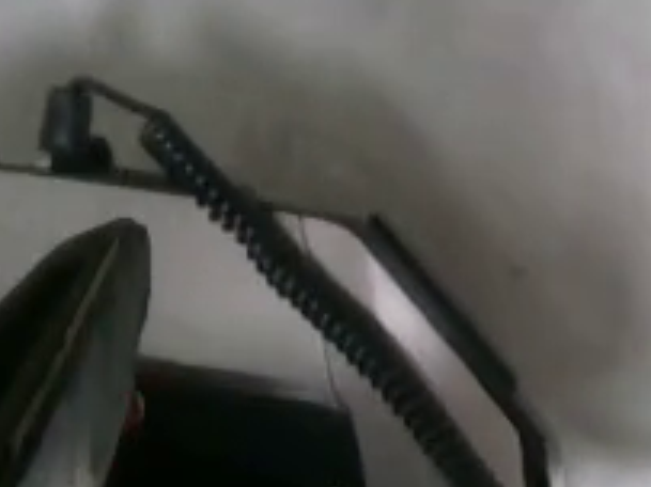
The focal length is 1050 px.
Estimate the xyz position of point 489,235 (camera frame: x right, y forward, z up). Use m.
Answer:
(0.122, 0.770, 0.006)

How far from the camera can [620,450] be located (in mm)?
756

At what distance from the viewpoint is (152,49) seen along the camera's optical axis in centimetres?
82.8

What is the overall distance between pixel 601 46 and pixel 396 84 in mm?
153

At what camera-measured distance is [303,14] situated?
0.80m

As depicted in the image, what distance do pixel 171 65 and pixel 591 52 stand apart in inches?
12.47

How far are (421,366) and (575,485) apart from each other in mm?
275

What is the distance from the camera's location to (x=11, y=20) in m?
0.86

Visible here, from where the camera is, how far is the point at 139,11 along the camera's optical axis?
830 mm

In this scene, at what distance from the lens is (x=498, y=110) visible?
76.3 cm

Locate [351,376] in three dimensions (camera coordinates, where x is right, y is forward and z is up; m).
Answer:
(0.015, 0.555, -0.070)

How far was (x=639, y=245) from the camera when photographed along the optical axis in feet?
2.43

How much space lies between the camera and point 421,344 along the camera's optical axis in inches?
21.77

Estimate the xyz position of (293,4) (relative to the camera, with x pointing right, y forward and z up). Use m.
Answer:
(-0.021, 0.799, 0.178)

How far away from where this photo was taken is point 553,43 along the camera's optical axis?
0.75 metres
